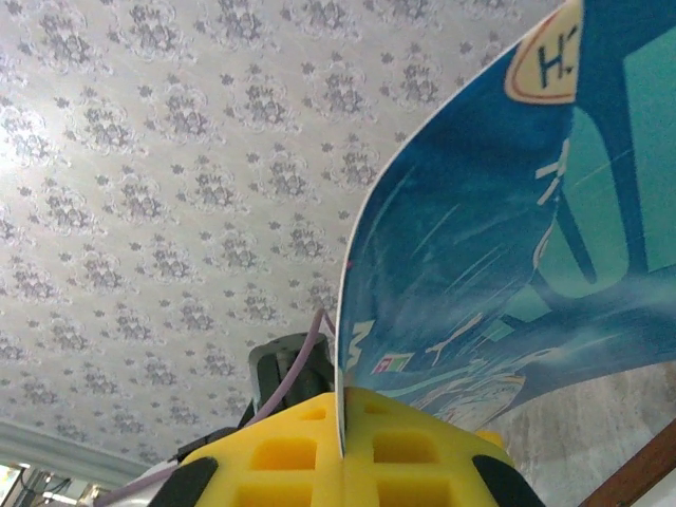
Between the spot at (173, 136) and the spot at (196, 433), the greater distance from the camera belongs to the spot at (196, 433).
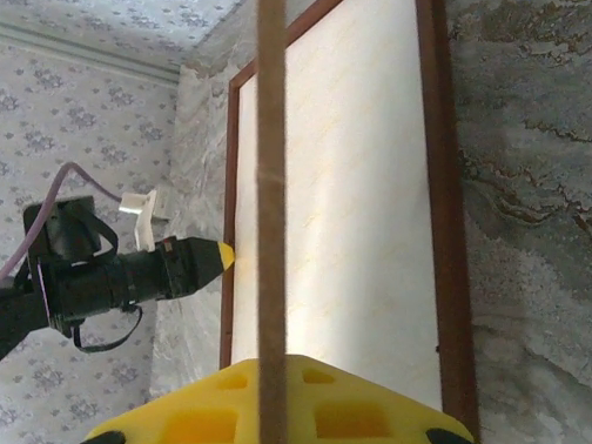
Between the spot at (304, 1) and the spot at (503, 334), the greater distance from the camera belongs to the spot at (304, 1).
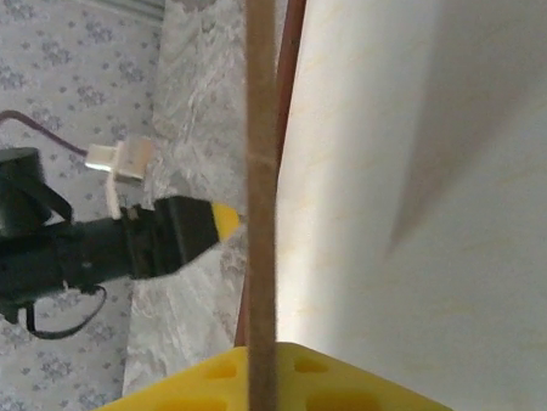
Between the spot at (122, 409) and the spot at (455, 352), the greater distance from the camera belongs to the spot at (455, 352).
